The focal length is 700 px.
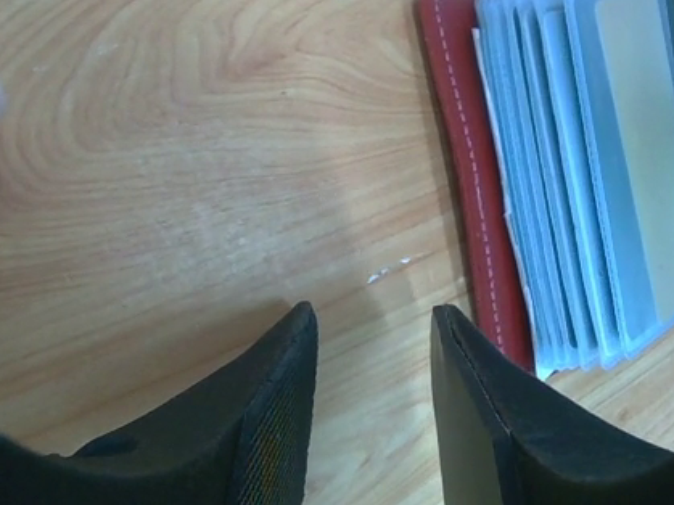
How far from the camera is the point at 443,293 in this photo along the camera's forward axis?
173 millimetres

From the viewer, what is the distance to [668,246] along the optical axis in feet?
0.591

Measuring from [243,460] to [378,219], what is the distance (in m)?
0.093

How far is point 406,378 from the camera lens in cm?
16.8

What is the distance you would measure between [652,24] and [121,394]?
0.161 meters

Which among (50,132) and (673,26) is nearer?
(50,132)

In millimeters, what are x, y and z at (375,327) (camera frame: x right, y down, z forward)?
(9, 17, 164)

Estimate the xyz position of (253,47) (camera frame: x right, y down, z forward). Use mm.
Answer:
(-18, -43, 147)

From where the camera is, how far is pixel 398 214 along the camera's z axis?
0.166m

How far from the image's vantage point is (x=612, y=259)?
0.552ft

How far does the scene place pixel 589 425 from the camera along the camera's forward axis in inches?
3.31

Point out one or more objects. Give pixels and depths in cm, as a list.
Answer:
- holder (467, 145): 16.4 cm

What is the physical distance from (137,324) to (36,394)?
0.022 meters

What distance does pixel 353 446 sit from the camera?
0.162 meters

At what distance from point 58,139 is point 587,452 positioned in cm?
10.5

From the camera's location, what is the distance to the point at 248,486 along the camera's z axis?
0.080m

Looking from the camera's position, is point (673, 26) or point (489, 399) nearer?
point (489, 399)

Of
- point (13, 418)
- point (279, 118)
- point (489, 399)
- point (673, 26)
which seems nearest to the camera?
point (489, 399)
